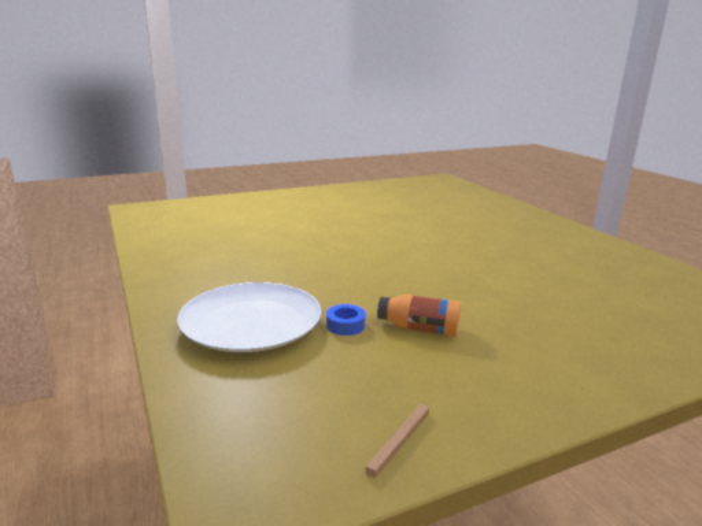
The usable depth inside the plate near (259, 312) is 17mm.
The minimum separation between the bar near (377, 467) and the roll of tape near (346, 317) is 164mm.
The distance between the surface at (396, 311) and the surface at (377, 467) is 253mm.
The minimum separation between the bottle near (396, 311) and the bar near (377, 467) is 148mm.
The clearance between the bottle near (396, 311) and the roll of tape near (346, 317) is 15mm.
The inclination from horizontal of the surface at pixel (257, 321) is 0°.
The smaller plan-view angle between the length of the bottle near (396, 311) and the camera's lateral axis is 16°.
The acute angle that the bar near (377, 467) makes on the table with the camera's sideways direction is 57°.
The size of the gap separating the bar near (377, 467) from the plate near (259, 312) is 171mm.
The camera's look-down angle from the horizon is 23°.
